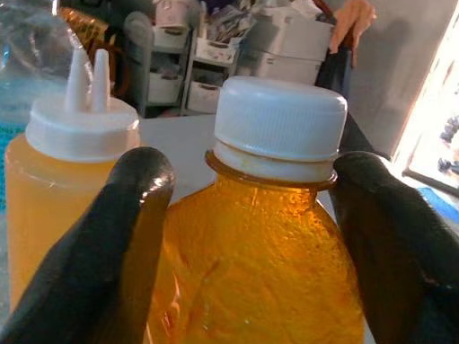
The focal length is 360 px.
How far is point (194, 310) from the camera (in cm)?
8.3
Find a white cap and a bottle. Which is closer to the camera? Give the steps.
White cap: at (74, 128), depth ≈ 13.0 cm
Bottle: at (256, 290), depth ≈ 8.0 cm
Comparison: 8.0 < 13.0
Answer: bottle
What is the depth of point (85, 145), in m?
0.132
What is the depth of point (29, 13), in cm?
17.2
